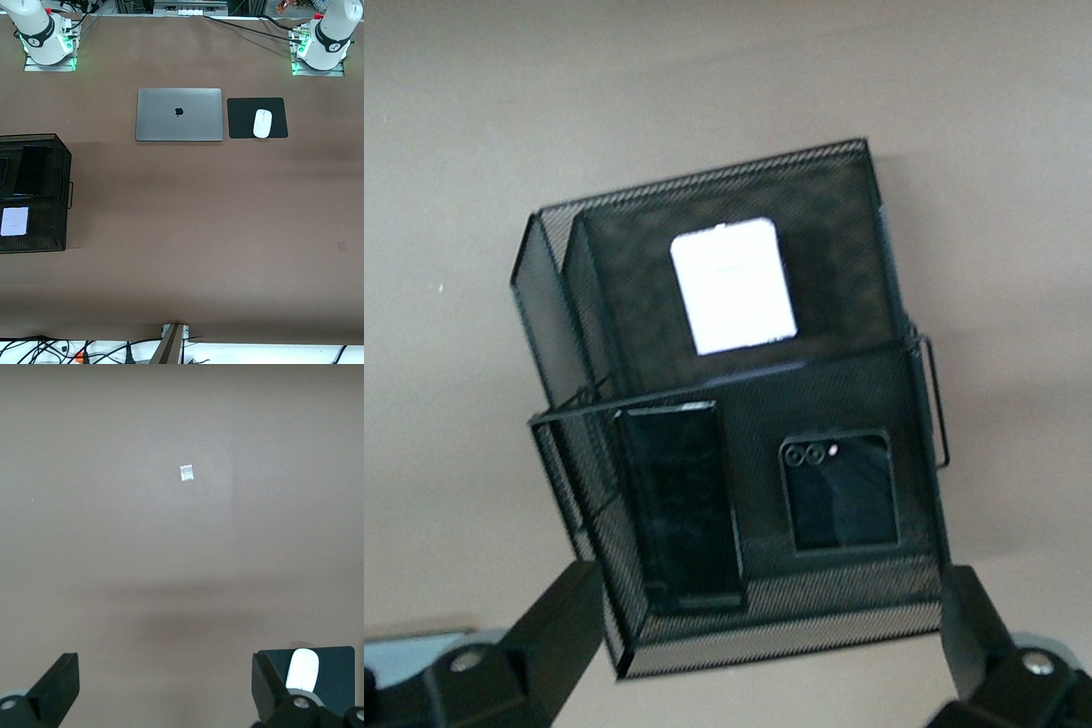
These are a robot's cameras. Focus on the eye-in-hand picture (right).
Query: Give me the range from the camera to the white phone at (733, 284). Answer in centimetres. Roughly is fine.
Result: 49
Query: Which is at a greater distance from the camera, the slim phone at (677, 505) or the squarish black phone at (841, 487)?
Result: slim phone
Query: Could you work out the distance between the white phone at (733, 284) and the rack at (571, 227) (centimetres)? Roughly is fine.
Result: 13
